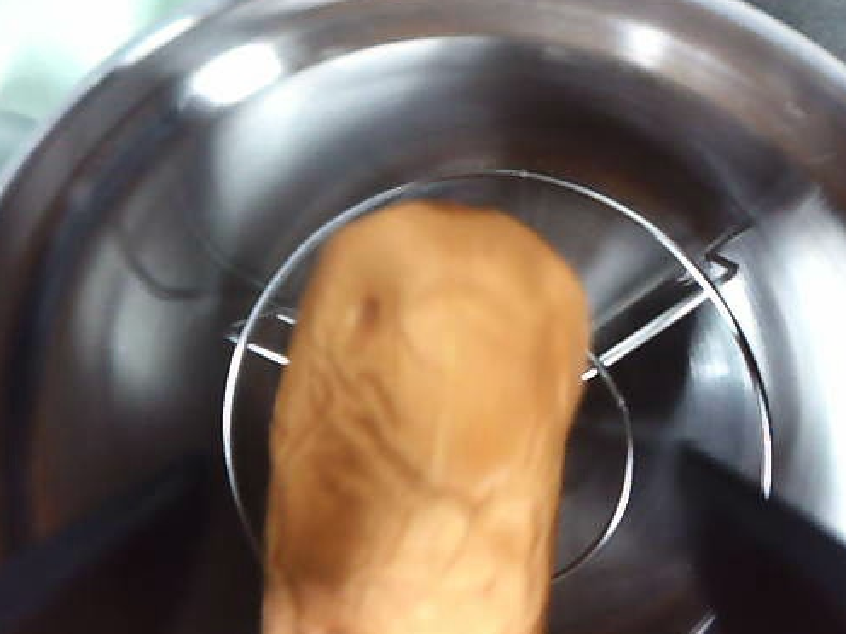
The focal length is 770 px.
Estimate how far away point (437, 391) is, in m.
0.107
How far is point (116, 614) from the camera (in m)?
0.095
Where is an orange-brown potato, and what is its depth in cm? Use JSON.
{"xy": [420, 443], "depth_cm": 10.7}
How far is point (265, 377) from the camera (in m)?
0.146
